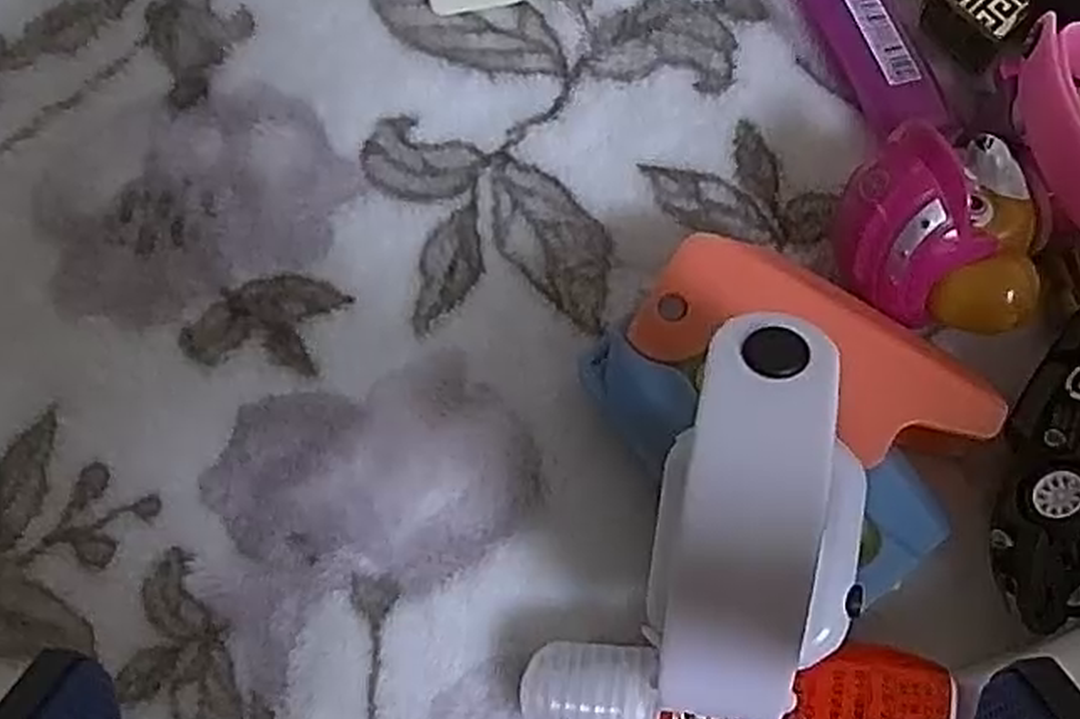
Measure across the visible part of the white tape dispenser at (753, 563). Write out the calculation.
Physical size ≈ 5.9 cm
Endpoints: (731, 718), (790, 317)
Size in the image = √((790 - 731)² + (718 - 317)²) = 405 px
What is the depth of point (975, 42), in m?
0.215
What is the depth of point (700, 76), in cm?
22.5
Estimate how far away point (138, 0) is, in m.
0.237
